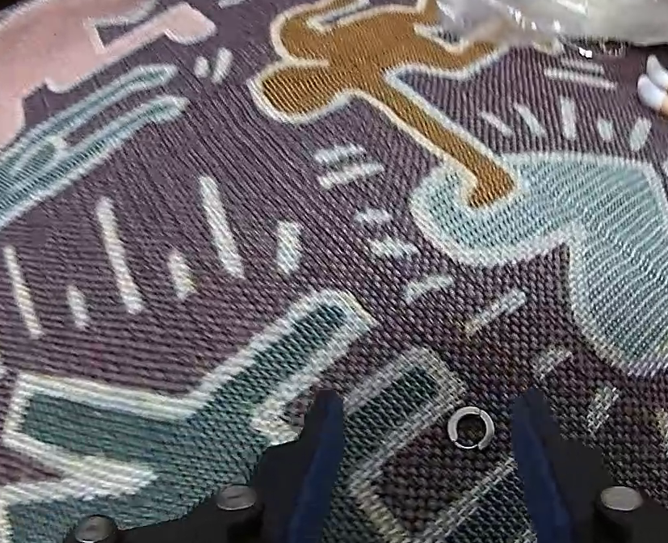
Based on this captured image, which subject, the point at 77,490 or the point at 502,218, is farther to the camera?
the point at 502,218

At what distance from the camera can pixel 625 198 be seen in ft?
0.58

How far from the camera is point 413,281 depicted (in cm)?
16.2

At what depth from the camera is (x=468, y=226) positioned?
0.17 m

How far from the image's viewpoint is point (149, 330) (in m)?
0.16

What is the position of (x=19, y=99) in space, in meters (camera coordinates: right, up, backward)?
(-0.204, 0.105, -0.255)

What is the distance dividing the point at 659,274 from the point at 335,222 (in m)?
0.12

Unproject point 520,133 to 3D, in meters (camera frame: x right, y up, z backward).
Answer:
(0.080, 0.061, -0.202)

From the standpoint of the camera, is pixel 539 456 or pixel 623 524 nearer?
pixel 623 524

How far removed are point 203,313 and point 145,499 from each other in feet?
0.21

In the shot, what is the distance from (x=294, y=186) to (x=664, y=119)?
0.19 m

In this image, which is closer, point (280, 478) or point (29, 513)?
point (280, 478)

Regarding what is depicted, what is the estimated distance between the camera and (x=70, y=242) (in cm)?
18.4

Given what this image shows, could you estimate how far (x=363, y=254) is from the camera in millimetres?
170

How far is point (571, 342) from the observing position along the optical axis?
145mm

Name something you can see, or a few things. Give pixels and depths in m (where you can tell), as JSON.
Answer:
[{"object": "ring", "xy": [472, 428]}, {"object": "rug", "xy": [179, 230], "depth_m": 0.181}]

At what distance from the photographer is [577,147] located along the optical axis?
0.20 m

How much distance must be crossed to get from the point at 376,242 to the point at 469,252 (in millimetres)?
33
